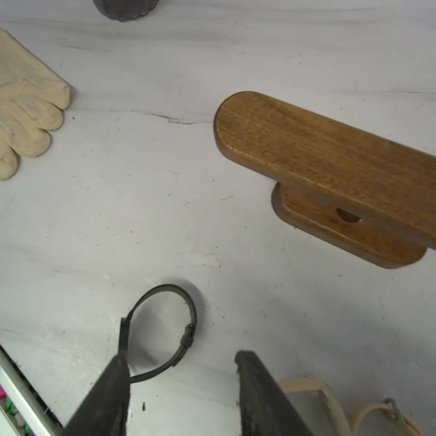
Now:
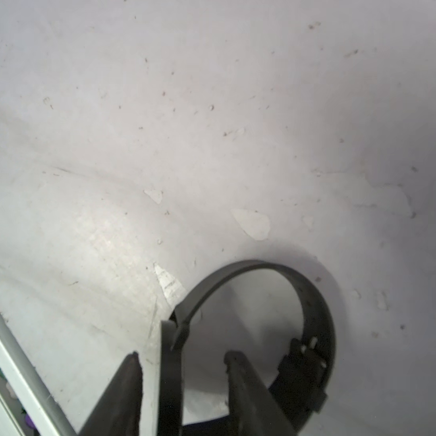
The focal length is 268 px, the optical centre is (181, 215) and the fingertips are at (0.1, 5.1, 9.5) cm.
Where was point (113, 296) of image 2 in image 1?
[86, 335]
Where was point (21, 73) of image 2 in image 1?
[33, 226]
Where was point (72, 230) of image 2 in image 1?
[61, 303]
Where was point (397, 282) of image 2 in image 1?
[218, 297]
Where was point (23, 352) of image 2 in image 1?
[30, 384]
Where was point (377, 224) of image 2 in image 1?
[206, 273]
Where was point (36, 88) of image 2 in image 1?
[41, 232]
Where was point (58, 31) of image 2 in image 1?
[54, 205]
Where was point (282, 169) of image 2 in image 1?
[164, 255]
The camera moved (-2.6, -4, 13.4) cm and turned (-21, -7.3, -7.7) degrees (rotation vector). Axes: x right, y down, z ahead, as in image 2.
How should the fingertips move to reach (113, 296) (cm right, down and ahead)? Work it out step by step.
Match in image 1: (86, 335)
Lens distortion: small, but non-square pixels can throw off triangulation
Depth ≈ 12.9 cm
Right of the camera ≈ -3.3 cm
Down from the camera ≈ 3.7 cm
Offset = (right, down, depth) − fingertips = (-3.3, 3.7, 12.9) − (0.1, 5.1, 9.5) = (-3.4, -1.4, 3.4) cm
Would the fingertips close on that exact spot? no
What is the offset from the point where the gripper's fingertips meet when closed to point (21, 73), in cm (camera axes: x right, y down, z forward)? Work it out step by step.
Match in image 1: (33, 226)
Lens distortion: small
Without the rotation = (33, 226) rotated by (21, 7.3, 7.7) degrees = (74, 109)
Shift in x = 74 − 21 = 53 px
Pixels from centre = 74 − 181 = -107 px
Depth = (focal length × move right − pixels from centre × move ahead) ÷ shift = (268 × (-2.6) − (-107) × 13.4) ÷ 53 = (-696.8 − (-1433.8)) ÷ 53 = 737 ÷ 53 = 13.9 cm
Right of the camera ≈ -8.4 cm
Down from the camera ≈ -6.8 cm
Offset = (right, down, depth) − fingertips = (-8.4, -6.8, 13.9) − (0.1, 5.1, 9.5) = (-8.5, -11.9, 4.4) cm
Would the fingertips close on that exact spot? no
